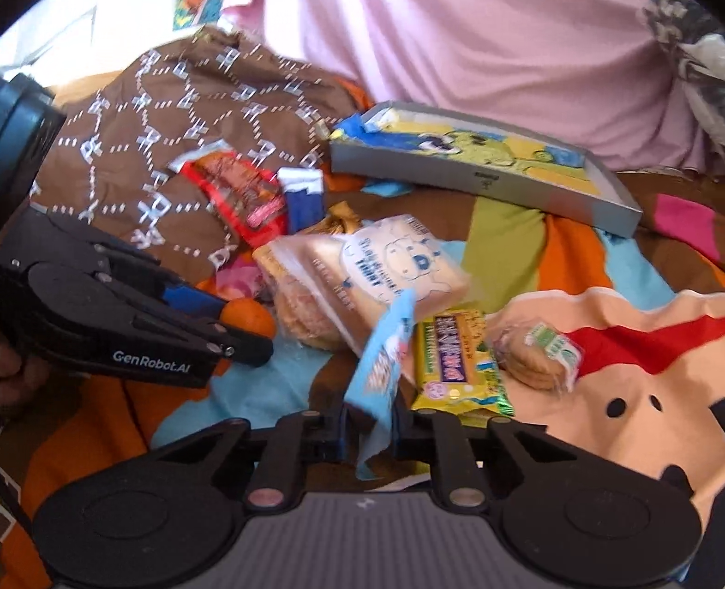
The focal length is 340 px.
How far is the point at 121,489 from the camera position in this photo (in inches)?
1.81

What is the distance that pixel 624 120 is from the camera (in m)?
0.40

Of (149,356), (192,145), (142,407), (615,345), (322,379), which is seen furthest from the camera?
(192,145)

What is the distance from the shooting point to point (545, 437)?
0.240ft

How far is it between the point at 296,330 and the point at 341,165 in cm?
21.9

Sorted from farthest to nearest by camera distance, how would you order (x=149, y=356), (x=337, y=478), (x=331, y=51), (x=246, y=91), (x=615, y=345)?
(x=331, y=51), (x=246, y=91), (x=615, y=345), (x=337, y=478), (x=149, y=356)

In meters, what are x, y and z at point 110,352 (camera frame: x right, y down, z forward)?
(-0.083, 0.018, 0.089)

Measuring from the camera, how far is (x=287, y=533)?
0.04m

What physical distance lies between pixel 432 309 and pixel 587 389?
12.0 centimetres

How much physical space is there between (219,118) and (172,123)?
0.215ft

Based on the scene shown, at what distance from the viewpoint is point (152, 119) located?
32.0 centimetres

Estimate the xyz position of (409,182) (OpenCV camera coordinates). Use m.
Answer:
(0.052, -0.126, 0.367)

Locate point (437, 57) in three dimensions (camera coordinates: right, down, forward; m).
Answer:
(0.122, -0.396, 0.460)

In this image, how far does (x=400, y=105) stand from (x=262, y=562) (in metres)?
0.59

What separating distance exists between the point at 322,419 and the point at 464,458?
0.146ft

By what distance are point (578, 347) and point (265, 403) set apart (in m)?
0.21

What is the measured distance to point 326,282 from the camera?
202 millimetres

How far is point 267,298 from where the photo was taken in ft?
0.79

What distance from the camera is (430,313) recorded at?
220 mm

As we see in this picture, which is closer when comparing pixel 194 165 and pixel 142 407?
pixel 142 407

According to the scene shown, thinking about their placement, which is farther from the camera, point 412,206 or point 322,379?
point 412,206

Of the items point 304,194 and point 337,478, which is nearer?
point 337,478

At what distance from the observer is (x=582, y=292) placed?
0.25 meters
